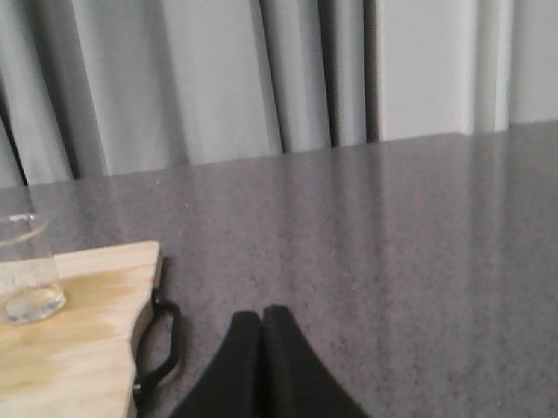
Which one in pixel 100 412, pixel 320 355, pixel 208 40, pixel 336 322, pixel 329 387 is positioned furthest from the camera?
pixel 208 40

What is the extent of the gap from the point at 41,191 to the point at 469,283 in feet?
1.842

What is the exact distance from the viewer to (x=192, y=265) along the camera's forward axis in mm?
443

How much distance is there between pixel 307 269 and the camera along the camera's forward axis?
1.361ft

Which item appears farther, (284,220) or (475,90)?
(475,90)

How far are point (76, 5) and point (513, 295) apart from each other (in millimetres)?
597

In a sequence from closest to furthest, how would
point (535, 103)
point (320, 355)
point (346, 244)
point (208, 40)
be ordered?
1. point (320, 355)
2. point (346, 244)
3. point (208, 40)
4. point (535, 103)

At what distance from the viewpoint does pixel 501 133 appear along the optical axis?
0.739m

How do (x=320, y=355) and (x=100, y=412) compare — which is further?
(x=320, y=355)

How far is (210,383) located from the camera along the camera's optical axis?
8.3cm

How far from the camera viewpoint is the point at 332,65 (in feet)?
2.442

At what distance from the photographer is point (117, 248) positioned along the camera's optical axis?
44.7cm

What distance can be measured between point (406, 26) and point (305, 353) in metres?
0.700

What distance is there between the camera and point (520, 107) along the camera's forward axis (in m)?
0.767

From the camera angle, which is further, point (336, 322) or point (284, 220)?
point (284, 220)

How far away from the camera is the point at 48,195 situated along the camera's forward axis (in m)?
0.682

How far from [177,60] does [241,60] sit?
0.088m

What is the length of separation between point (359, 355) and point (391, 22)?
537mm

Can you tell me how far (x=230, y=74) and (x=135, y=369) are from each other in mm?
511

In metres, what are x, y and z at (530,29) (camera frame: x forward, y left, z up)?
(0.728, -0.339, 0.242)

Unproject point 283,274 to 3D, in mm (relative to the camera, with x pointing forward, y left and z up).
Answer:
(411, -3, -51)

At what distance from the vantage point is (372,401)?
0.270 meters

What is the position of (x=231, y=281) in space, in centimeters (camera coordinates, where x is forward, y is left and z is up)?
(40.9, 3.7, -5.6)
